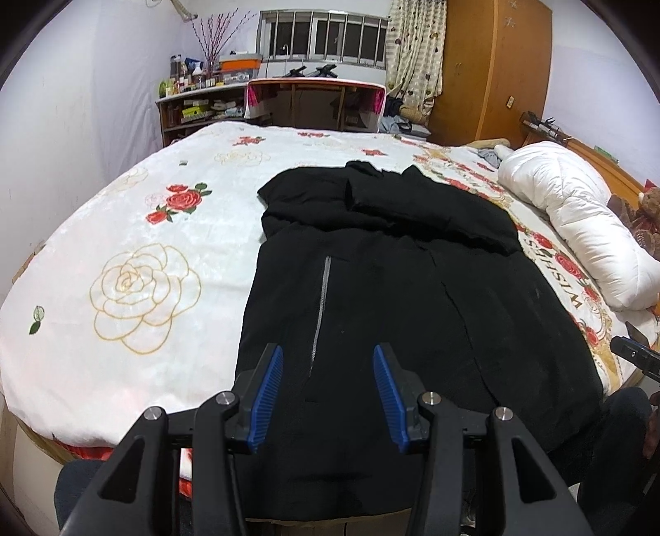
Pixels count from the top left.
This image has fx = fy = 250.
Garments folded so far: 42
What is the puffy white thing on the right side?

It is a bundled white quilt or comforter.

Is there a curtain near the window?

Yes, there is.

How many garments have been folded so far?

So far, 42 garments have been folded.

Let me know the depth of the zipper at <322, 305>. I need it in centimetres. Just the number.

25.8

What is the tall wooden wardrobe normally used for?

It is normally used for storing clothes.

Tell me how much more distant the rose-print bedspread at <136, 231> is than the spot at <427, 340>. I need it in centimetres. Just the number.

13.1

